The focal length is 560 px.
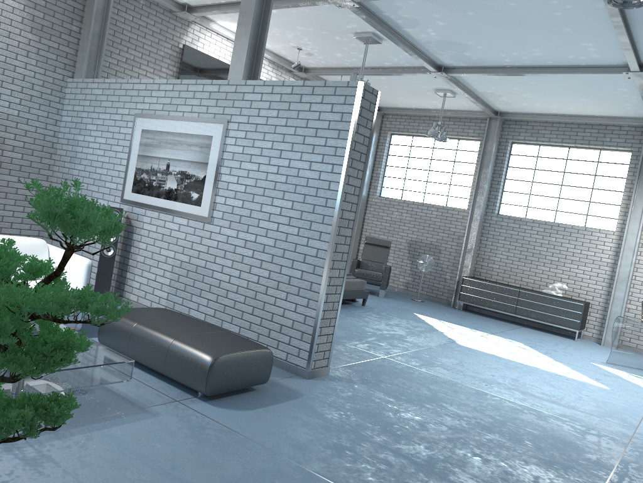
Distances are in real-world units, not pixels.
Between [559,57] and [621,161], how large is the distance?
3663 mm

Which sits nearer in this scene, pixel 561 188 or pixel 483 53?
pixel 483 53

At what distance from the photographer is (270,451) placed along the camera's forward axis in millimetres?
3165

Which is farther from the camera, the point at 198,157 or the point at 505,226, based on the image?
the point at 505,226

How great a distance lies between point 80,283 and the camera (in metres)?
4.64

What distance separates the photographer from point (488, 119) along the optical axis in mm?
11101

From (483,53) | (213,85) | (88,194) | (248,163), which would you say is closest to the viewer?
(248,163)

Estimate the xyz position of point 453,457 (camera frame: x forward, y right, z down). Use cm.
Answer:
(356, 84, 138)

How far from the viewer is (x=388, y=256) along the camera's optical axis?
37.6 feet

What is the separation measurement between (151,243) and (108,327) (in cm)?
178

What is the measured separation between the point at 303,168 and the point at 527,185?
7.57 m

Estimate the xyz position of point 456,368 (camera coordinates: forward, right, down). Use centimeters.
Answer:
(604, 147, 137)

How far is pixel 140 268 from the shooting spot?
604 centimetres

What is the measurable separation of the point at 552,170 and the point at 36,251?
9.26 m

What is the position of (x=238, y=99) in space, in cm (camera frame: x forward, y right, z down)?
(534, -79, -136)

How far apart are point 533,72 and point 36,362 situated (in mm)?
8063

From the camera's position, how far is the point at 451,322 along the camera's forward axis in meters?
9.20

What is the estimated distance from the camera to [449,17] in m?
6.76

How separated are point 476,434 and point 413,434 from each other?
1.81 feet

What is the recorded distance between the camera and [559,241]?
10.5m

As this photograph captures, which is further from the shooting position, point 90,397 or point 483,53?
point 483,53

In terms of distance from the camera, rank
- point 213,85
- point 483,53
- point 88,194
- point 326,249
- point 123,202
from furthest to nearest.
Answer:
point 483,53 > point 88,194 > point 123,202 > point 213,85 > point 326,249

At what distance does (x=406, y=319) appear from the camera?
8.74m
